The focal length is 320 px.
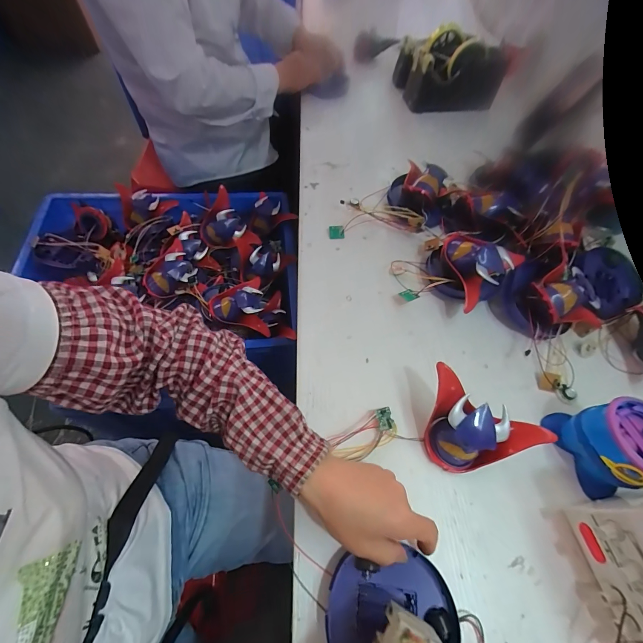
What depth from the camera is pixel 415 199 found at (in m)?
0.525

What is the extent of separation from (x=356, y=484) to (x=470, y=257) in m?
0.327

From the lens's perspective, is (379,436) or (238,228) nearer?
(379,436)

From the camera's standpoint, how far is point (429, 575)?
29.5cm

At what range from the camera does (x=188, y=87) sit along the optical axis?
1.854ft

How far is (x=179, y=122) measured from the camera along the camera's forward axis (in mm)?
653

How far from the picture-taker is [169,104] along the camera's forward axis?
614 millimetres

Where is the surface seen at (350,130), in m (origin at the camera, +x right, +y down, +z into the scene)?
(0.070, -0.459, 0.766)

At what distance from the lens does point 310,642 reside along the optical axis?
28.1cm

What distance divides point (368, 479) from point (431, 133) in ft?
2.754

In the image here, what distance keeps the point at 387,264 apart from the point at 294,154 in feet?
1.893

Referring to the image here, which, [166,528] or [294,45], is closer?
[166,528]

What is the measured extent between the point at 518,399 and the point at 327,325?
10.46 inches

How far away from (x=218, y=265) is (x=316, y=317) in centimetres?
32.2

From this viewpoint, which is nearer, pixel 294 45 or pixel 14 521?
pixel 14 521

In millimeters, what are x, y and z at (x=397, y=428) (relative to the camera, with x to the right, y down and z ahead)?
(91, 127, 378)

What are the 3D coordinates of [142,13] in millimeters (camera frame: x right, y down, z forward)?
(-254, -437, 451)

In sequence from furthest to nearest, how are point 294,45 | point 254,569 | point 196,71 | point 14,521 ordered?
1. point 294,45
2. point 254,569
3. point 196,71
4. point 14,521

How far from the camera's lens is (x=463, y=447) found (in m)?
0.327

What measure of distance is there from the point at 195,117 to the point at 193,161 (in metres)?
0.143

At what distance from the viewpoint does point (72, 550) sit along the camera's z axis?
0.719ft

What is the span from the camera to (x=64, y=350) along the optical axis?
22.9cm

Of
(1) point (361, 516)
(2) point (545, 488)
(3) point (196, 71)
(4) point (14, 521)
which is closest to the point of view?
(4) point (14, 521)
